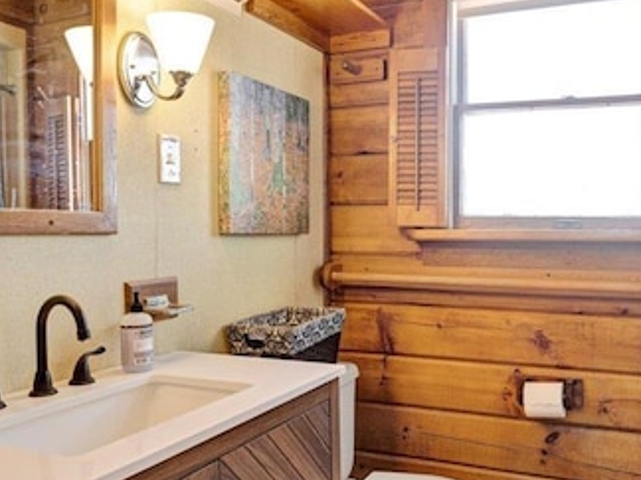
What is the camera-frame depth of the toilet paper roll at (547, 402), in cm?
236.3
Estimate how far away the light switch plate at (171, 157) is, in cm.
184.8
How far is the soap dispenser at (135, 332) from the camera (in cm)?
163.6
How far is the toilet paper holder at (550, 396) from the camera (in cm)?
239.3
